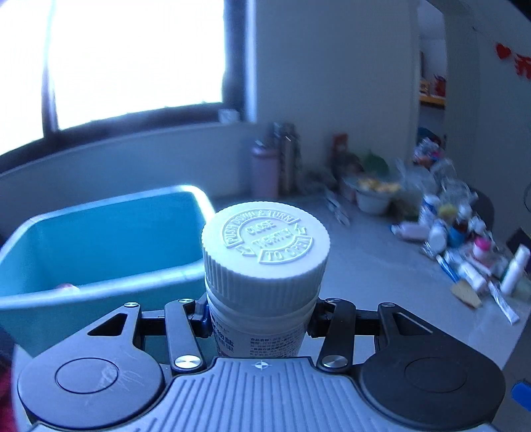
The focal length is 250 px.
Select right or left: where is the teal plastic bin near (x=135, y=246) relative to the white lid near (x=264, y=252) in the photo?
[1] right
[2] left
=> 2
Considering the gripper fingers open to 2 centimeters, is the white lid too wide to fit between them?
[1] Yes
[2] No
=> 1
Moving the teal plastic bin near (x=135, y=246) so it sits at the white lid: farther from the camera, or closer to the camera?
[1] closer
[2] farther
=> 1
